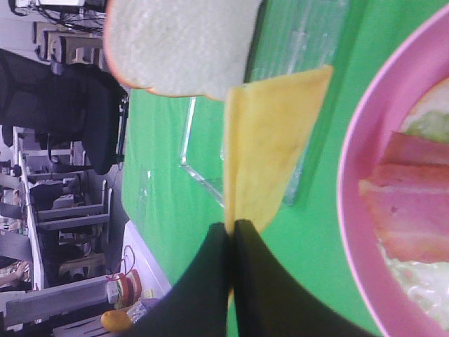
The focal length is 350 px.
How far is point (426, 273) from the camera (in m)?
0.177
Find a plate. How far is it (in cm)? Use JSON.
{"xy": [418, 64], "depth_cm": 18.9}
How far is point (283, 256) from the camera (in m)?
0.306
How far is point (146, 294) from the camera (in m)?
1.197
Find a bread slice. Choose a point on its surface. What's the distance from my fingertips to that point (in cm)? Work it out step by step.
Where the fingertips would meet: at (224, 247), depth ≈ 12.0 cm
Bread slice: at (175, 47), depth ≈ 30.3 cm
Ahead = object depth - fingertip depth = 30.3 - 12.0 = 18.3 cm
Right of the fingertips ≈ -4.2 cm
Down from the fingertips ≈ -12.5 cm
Distance = √(ahead² + right² + down²) = √(18.3² + (-4.2)² + (-12.5)²) = 22.6 cm
